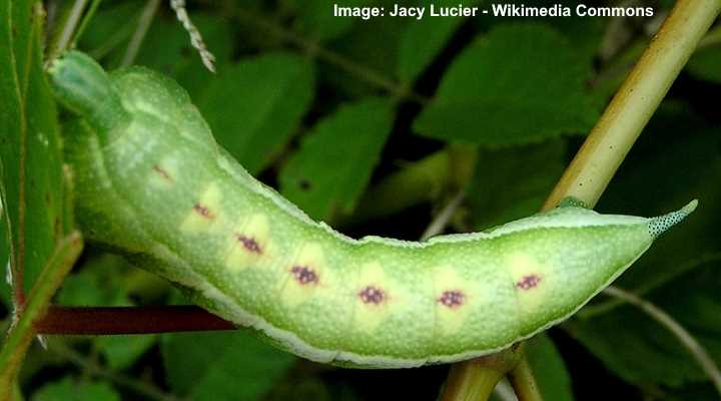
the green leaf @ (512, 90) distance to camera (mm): 199
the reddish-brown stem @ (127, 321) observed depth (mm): 141
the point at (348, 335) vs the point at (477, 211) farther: point at (477, 211)
